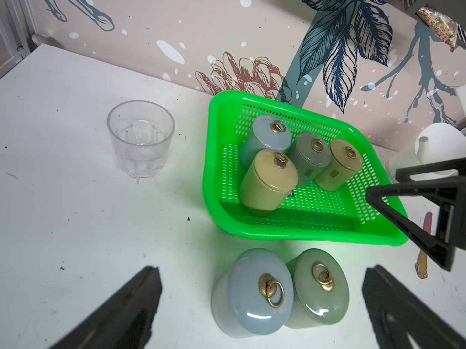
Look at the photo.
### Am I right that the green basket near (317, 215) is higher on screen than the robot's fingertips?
yes

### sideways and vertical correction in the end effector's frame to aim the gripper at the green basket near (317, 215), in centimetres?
right: 10.9 cm; down: 21.6 cm

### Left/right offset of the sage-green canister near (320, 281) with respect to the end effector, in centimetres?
right: 6.8 cm

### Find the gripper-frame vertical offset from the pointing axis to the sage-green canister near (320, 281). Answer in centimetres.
down: 16.0 cm

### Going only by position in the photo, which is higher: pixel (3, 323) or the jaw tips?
the jaw tips

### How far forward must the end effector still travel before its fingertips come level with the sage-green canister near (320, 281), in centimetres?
approx. 10.4 cm

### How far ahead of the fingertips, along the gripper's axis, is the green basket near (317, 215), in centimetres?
approx. 27.2 cm

